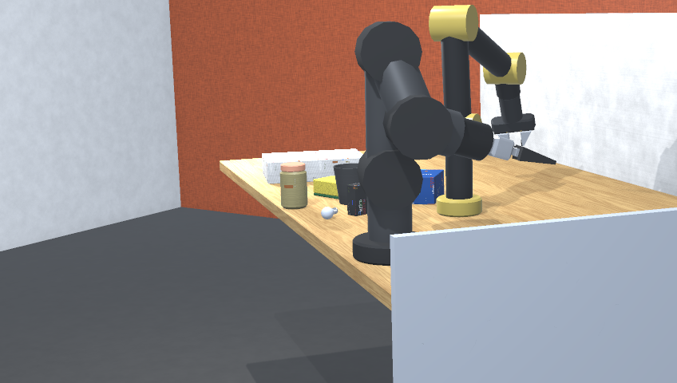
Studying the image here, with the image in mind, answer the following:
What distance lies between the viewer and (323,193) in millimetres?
2429

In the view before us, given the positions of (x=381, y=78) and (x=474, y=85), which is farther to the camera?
(x=474, y=85)

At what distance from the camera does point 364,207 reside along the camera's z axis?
220.5 centimetres

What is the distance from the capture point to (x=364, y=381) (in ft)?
10.585

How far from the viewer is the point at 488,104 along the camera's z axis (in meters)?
3.242

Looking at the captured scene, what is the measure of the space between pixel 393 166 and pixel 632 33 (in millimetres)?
973

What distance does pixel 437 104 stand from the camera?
1649 mm

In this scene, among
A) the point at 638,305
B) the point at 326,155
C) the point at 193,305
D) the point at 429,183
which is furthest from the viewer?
the point at 193,305

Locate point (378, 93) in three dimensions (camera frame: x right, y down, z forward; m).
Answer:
(0.068, -0.168, 1.744)

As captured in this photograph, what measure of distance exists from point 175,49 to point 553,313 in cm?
472.1

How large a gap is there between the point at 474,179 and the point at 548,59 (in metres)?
0.468

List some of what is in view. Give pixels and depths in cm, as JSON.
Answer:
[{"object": "jar", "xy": [293, 185], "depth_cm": 227.4}]

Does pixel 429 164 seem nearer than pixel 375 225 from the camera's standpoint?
No

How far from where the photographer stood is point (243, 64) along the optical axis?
5.746m

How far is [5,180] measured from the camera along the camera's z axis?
5170mm

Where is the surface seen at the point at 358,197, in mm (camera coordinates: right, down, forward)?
(44, 13, 2191)

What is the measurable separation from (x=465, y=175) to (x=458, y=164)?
27 mm

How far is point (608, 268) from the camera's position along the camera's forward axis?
5.384 feet
